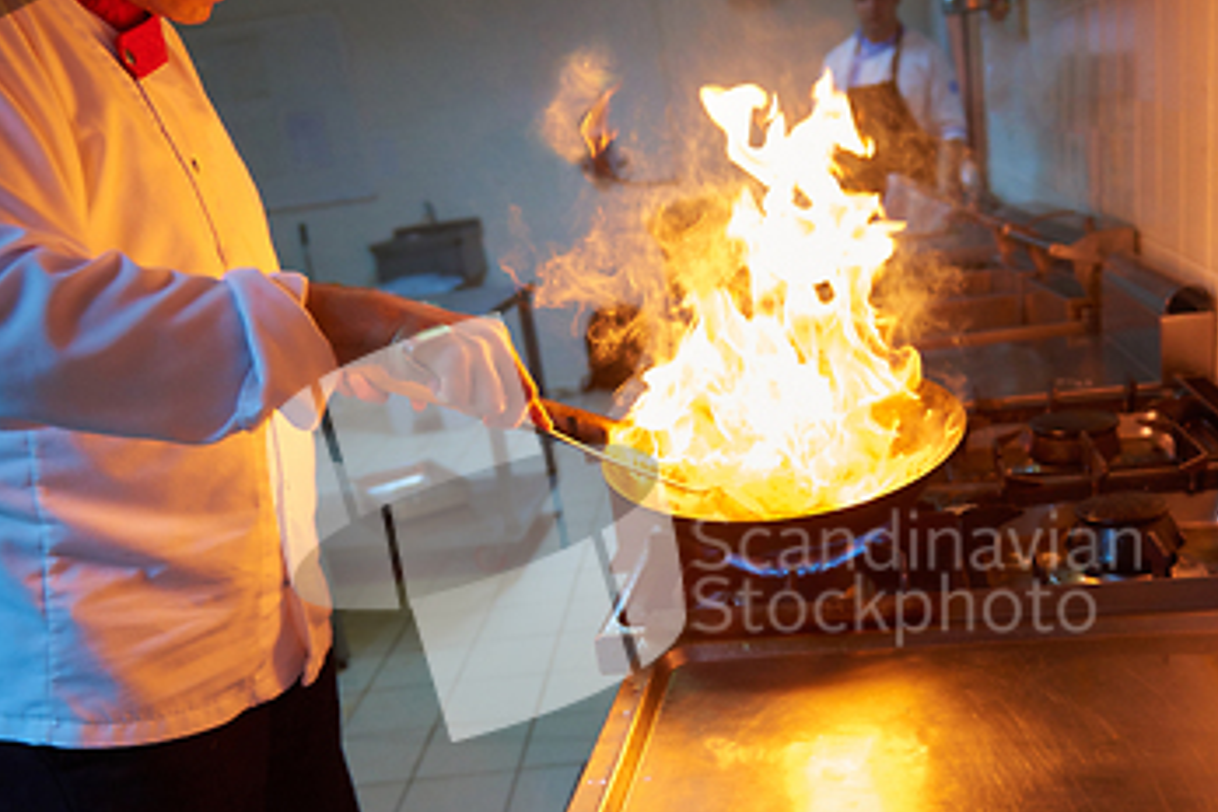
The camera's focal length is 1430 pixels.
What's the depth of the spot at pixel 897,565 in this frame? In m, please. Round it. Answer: It's about 1.32 meters away.
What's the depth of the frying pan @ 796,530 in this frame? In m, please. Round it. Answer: It's about 1.23 meters away.
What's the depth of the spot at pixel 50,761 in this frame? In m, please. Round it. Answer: It's about 1.15 meters away.
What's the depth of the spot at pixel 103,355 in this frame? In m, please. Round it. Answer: It's about 0.92 meters away.
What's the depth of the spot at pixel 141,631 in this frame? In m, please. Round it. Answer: It's about 1.15 meters away.
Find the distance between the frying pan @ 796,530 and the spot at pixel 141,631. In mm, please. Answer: Estimated: 545 millimeters.
